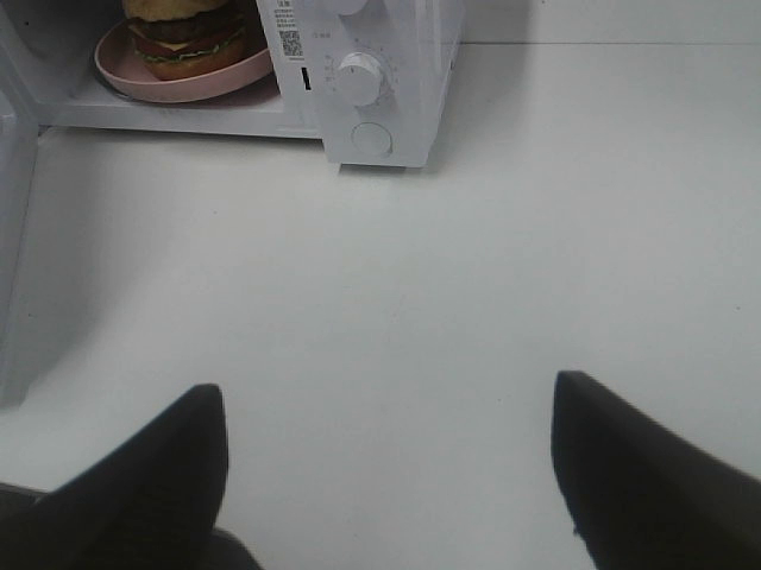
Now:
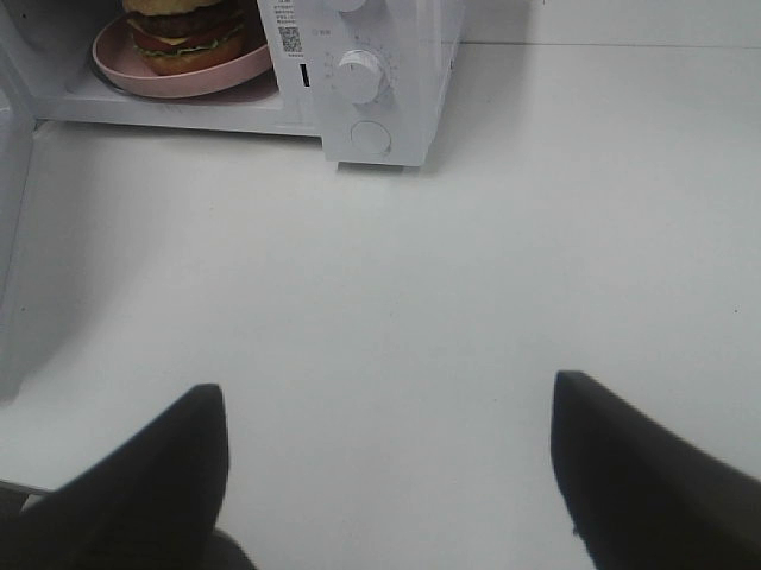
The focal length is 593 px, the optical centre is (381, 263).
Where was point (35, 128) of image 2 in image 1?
[39, 134]
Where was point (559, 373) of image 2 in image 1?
[560, 373]
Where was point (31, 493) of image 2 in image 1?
[36, 496]
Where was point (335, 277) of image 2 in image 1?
[338, 279]
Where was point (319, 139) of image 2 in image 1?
[320, 141]
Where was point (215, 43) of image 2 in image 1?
[216, 47]
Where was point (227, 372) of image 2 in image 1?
[230, 373]
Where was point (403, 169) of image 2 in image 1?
[405, 170]
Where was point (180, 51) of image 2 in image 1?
[181, 56]
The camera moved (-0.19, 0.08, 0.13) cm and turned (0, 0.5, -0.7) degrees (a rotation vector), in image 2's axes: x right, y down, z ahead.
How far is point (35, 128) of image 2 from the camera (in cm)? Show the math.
Match in image 1: (39, 134)
Lens distortion: small
Corrected for the turn = (39, 134) rotated by (0, -0.5, 0.7) degrees = (34, 129)
Disparity in x = 34 - 35 = -1 px, too small to triangulate
Depth ≈ 60.8 cm
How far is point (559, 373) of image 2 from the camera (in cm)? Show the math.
Match in image 1: (560, 373)
Lens distortion: small
Corrected for the turn = (560, 373) rotated by (0, -0.5, 0.7) degrees = (553, 375)
Disparity in x = 553 - 559 = -6 px, too small to triangulate
Depth ≈ 39.2 cm
